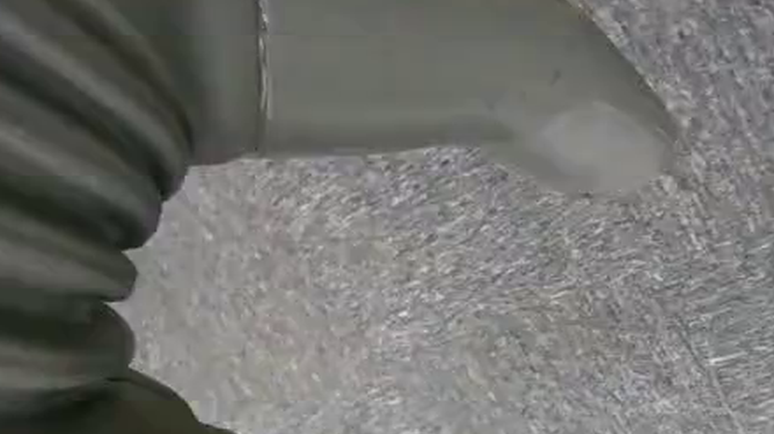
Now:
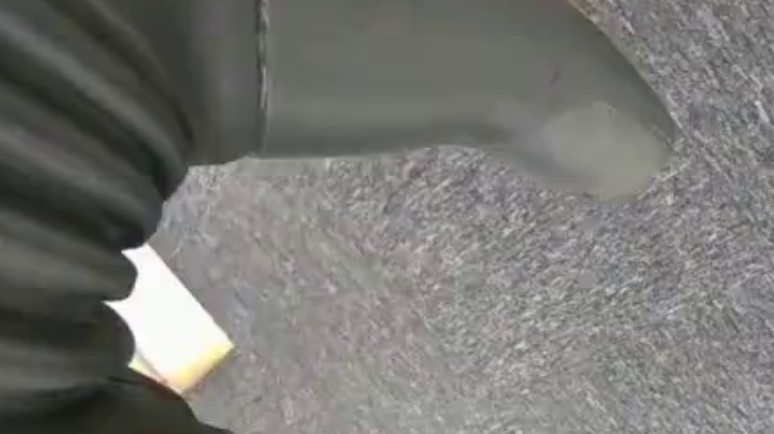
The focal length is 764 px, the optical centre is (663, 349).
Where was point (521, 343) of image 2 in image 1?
[405, 312]
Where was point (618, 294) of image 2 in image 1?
[504, 274]
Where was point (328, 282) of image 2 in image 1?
[204, 229]
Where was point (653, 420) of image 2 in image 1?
[532, 399]
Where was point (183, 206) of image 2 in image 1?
hidden
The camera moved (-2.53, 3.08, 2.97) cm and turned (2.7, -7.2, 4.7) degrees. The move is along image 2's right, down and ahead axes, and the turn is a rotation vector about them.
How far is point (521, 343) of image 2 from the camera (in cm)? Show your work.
Match in image 1: (405, 312)
Lens distortion: small
Without the rotation = (405, 312) rotated by (-2.7, 7.2, -4.7) degrees = (508, 365)
Shift in y = 365 − 343 = 22 px
Pixels from centre = 365 − 349 = 16 px
Depth = (focal length × move down − pixels from centre × move ahead) / shift = (764 × 3.08 − 16 × 2.97) / 22 = (2353.12 − 47.52) / 22 = 2305.6 / 22 = 104.8 cm
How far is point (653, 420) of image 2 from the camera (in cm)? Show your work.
Match in image 1: (532, 399)
Lens distortion: small
Without the rotation = (532, 399) rotated by (-2.7, 7.2, -4.7) degrees = (635, 441)
Shift in y = 441 − 420 = 21 px
Pixels from centre = 441 − 349 = 92 px
Depth = (focal length × move down − pixels from centre × move ahead) / shift = (764 × 3.08 − 92 × 2.97) / 21 = (2353.12 − 273.24) / 21 = 2079.88 / 21 = 99.0 cm
